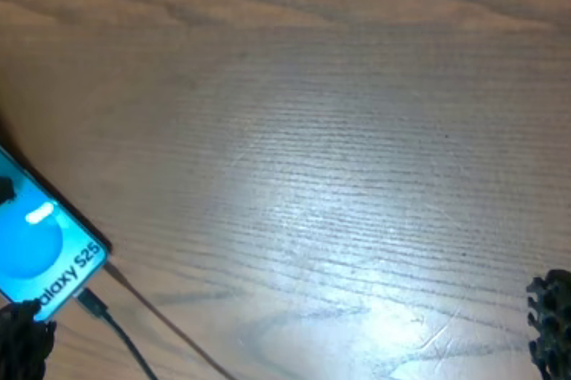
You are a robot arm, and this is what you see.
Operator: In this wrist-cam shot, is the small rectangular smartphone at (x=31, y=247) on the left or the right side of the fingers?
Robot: left
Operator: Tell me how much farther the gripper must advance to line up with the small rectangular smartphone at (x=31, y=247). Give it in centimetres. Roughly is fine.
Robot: 22
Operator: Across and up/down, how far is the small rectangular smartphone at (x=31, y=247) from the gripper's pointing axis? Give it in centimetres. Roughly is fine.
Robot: left by 17, down by 14
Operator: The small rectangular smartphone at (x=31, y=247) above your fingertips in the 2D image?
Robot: yes
